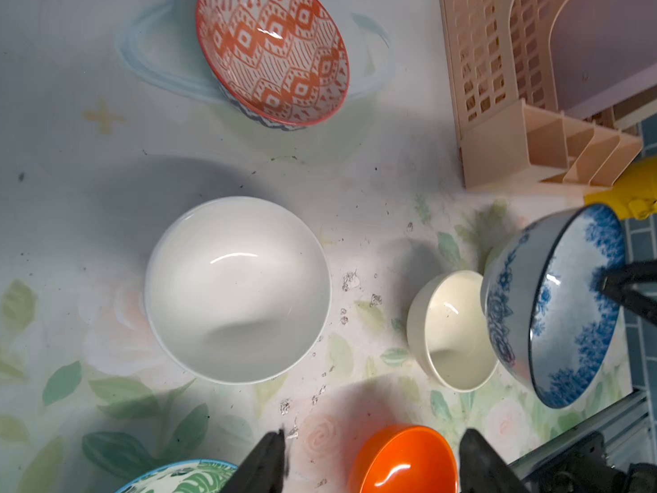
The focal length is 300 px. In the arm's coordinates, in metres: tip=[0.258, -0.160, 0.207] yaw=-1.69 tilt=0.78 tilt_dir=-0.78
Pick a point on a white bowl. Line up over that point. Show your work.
White bowl: at (236, 274)
Spot straight below the gripper: (267, 359)
Offset right in the image ≈ -0.018 m
Offset up in the image ≈ 0.060 m
Image right, in the arm's axes = (cos(yaw), sin(yaw)) = (cos(-1.69), sin(-1.69)) = (-0.119, -0.993)
Image up, in the arm's axes = (-sin(yaw), cos(yaw)) = (0.993, -0.119)
Move = offset right × image right + offset up × image up = -0.018 × (-0.119, -0.993) + 0.060 × (0.993, -0.119) = (0.062, 0.011) m
New position = tip + move = (0.258, -0.160) + (0.062, 0.011) = (0.320, -0.149) m
Length of the move = √(0.062² + 0.011²) = 0.063 m
Lined up to begin with (within 0.02 m)? 0.063 ≥ 0.02, so no
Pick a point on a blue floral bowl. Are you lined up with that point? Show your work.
Blue floral bowl: at (549, 315)
Spot straight below the gripper: (267, 359)
Offset right in the image ≈ 0.190 m
Offset up in the image ≈ 0.028 m
Image right, in the arm's axes = (cos(yaw), sin(yaw)) = (cos(-1.69), sin(-1.69)) = (-0.119, -0.993)
Image up, in the arm's axes = (-sin(yaw), cos(yaw)) = (0.993, -0.119)
Move = offset right × image right + offset up × image up = 0.190 × (-0.119, -0.993) + 0.028 × (0.993, -0.119) = (0.005, -0.192) m
New position = tip + move = (0.258, -0.160) + (0.005, -0.192) = (0.263, -0.352) m
Length of the move = √(0.005² + (-0.192)²) = 0.192 m
Lined up (within 0.02 m)? 0.192 ≥ 0.02, so no
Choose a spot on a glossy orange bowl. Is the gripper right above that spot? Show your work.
Glossy orange bowl: at (403, 477)
Spot straight below the gripper: (267, 359)
Offset right in the image ≈ 0.147 m
Offset up in the image ≈ -0.129 m
Image right, in the arm's axes = (cos(yaw), sin(yaw)) = (cos(-1.69), sin(-1.69)) = (-0.119, -0.993)
Image up, in the arm's axes = (-sin(yaw), cos(yaw)) = (0.993, -0.119)
Move = offset right × image right + offset up × image up = 0.147 × (-0.119, -0.993) + (-0.129) × (0.993, -0.119) = (-0.146, -0.131) m
New position = tip + move = (0.258, -0.160) + (-0.146, -0.131) = (0.112, -0.291) m
Length of the move = √((-0.146)² + (-0.131)²) = 0.196 m
Lined up (within 0.02 m)? 0.196 ≥ 0.02, so no
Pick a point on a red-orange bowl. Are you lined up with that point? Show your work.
Red-orange bowl: at (272, 45)
Spot straight below the gripper: (267, 359)
Offset right in the image ≈ 0.002 m
Offset up in the image ≈ 0.259 m
Image right, in the arm's axes = (cos(yaw), sin(yaw)) = (cos(-1.69), sin(-1.69)) = (-0.119, -0.993)
Image up, in the arm's axes = (-sin(yaw), cos(yaw)) = (0.993, -0.119)
Move = offset right × image right + offset up × image up = 0.002 × (-0.119, -0.993) + 0.259 × (0.993, -0.119) = (0.257, -0.033) m
New position = tip + move = (0.258, -0.160) + (0.257, -0.033) = (0.515, -0.193) m
Length of the move = √(0.257² + (-0.033)²) = 0.259 m
Lined up (within 0.02 m)? 0.259 ≥ 0.02, so no
